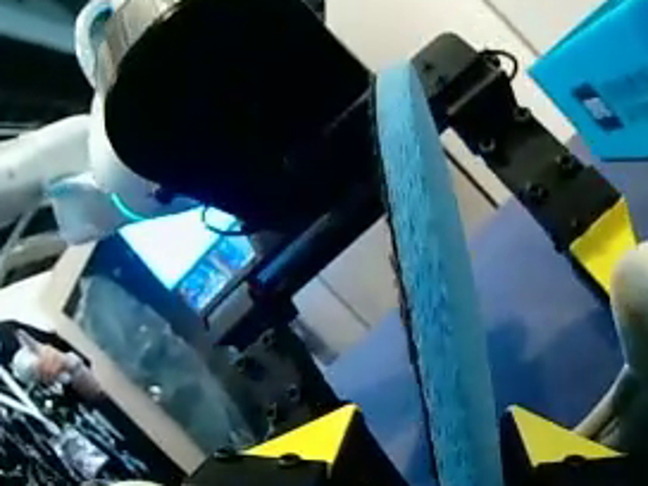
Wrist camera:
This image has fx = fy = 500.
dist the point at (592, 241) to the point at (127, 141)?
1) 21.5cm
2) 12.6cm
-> 2
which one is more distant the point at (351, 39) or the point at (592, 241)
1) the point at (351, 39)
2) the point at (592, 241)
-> 1
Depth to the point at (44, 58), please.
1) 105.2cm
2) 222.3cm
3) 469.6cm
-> 3
